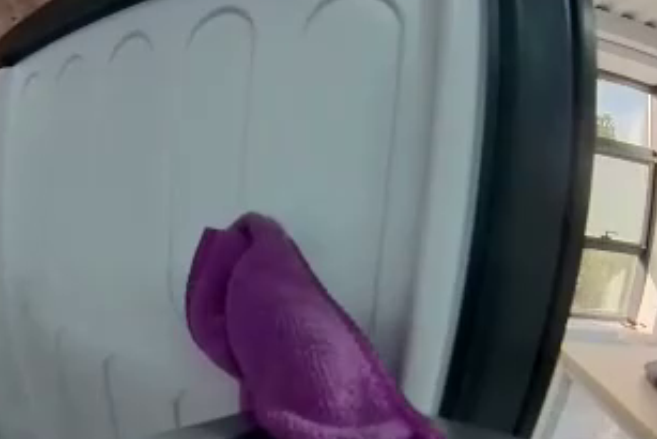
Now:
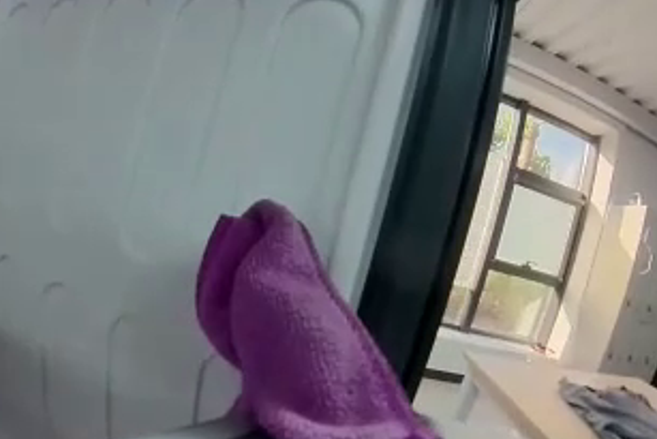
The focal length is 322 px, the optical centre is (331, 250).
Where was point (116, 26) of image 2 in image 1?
[127, 75]
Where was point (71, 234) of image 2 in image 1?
[122, 303]
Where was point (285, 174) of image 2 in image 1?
[341, 218]
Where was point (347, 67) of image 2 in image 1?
[395, 71]
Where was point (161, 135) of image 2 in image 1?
[193, 190]
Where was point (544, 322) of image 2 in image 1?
[632, 294]
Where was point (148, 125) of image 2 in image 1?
[178, 179]
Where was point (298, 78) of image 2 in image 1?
[337, 96]
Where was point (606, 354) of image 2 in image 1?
out of view
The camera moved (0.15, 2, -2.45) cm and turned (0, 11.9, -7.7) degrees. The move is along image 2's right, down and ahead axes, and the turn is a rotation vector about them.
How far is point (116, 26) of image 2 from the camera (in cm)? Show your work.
In image 1: (127, 75)
Lens distortion: too large to triangulate
Depth ≈ 14.1 cm
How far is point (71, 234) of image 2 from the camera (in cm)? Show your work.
In image 1: (122, 303)
Lens distortion: too large to triangulate
Depth ≈ 15.2 cm
